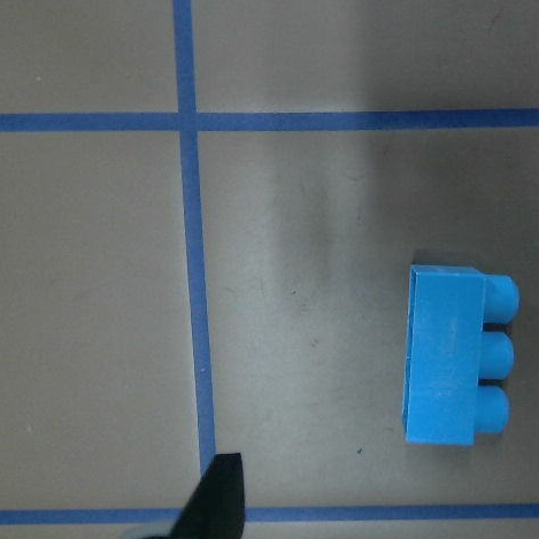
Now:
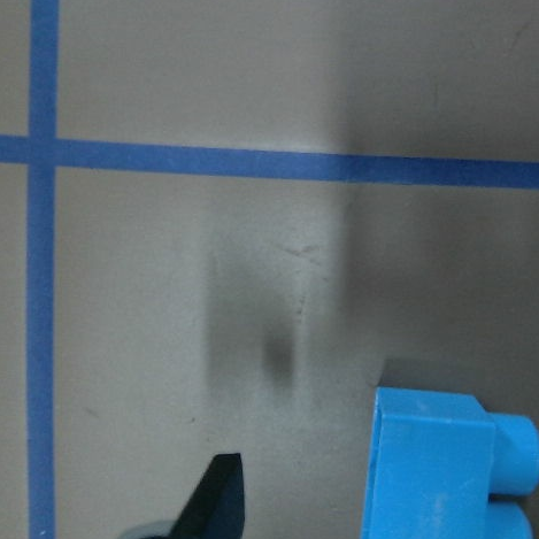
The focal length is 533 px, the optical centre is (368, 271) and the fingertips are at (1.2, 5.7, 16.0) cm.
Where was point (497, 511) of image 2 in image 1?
[489, 334]
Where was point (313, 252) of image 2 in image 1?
[365, 178]
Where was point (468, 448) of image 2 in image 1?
[469, 291]
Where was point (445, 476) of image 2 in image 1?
[456, 308]
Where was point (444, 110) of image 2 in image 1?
[445, 77]
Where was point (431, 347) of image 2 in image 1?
[444, 237]
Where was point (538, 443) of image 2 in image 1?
[514, 288]
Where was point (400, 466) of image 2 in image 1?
[428, 303]
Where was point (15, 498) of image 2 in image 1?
[184, 348]
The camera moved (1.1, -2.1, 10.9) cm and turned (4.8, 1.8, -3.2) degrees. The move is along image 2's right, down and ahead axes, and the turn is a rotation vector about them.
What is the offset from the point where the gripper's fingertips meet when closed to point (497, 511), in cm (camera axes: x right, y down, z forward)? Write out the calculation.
Same point in image 1: (489, 334)
Lens distortion: small
Corrected for the turn = (489, 334) rotated by (-4.8, -1.8, 3.2) degrees = (468, 386)
Disparity in y = 386 − 511 = -125 px
Pixels from centre = 386 − 271 = 115 px
Depth = (focal length × move down − pixels from centre × move ahead) / disparity = (533 × (-2.1) − 115 × 10.9) / (-125) = (-1119.3 − 1253.5) / (-125) = -2372.8 / (-125) = 19.0 cm
Right of the camera = (x − centre x) × depth / focal length = (497 − 368) × 19.0 / 533 = 4.6 cm
Down from the camera = (y − centre y) × depth / focal length = (511 − 271) × 19.0 / 533 = 8.6 cm
Offset = (right, down, depth) − fingertips = (4.6, 8.6, 19.0) − (1.2, 5.7, 16.0) = (3.4, 2.9, 3.0) cm
Between the fingers? no
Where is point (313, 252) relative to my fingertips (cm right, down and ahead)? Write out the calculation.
Same point in image 1: (365, 178)
Lens distortion: small
Corrected for the turn = (365, 178) rotated by (-4.8, -1.8, 3.2) degrees = (352, 223)
Disparity in x = 352 − 313 = 39 px
Pixels from centre = 352 − 368 = -16 px
Depth = (focal length × move right − pixels from centre × move ahead) / disparity = (533 × 1.1 − (-16) × 10.9) / 39 = (586.3 − (-174.4)) / 39 = 760.7 / 39 = 19.5 cm
Right of the camera = (x − centre x) × depth / focal length = (313 − 368) × 19.5 / 533 = -2.0 cm
Down from the camera = (y − centre y) × depth / focal length = (252 − 271) × 19.5 / 533 = -0.7 cm
Offset = (right, down, depth) − fingertips = (-2.0, -0.7, 19.5) − (1.2, 5.7, 16.0) = (-3.2, -6.4, 3.5) cm
Between the fingers? no
